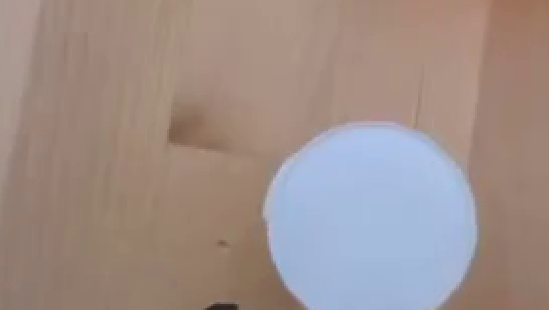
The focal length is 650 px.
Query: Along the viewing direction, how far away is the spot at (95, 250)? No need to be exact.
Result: Approximately 19 cm
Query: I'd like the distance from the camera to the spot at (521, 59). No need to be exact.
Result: Approximately 20 cm
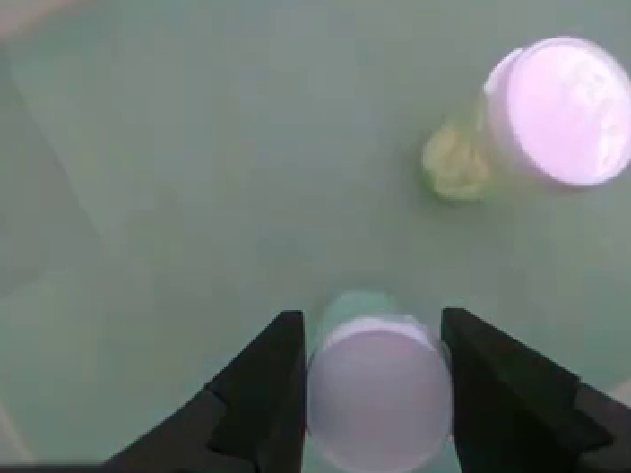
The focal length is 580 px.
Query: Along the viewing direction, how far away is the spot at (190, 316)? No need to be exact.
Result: Approximately 15 cm
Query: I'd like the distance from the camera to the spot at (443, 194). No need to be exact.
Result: Approximately 15 cm
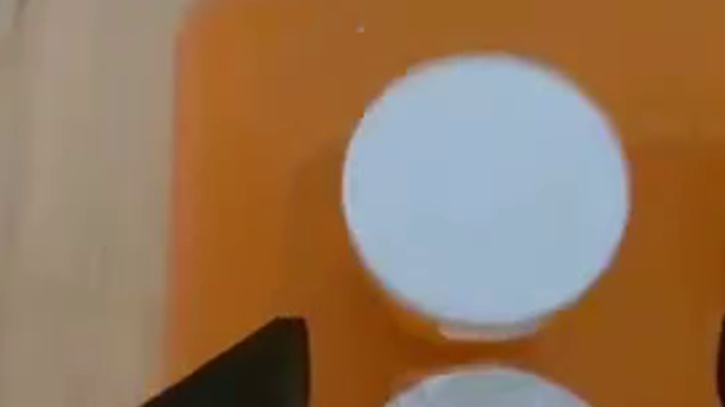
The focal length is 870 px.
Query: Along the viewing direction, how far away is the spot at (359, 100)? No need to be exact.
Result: Approximately 21 cm
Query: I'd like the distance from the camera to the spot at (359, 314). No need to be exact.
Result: Approximately 19 cm
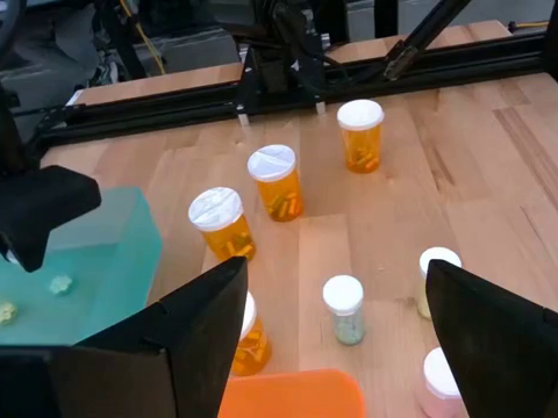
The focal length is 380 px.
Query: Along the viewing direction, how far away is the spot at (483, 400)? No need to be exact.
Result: Approximately 7 cm
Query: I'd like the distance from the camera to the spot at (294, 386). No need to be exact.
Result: Approximately 22 cm
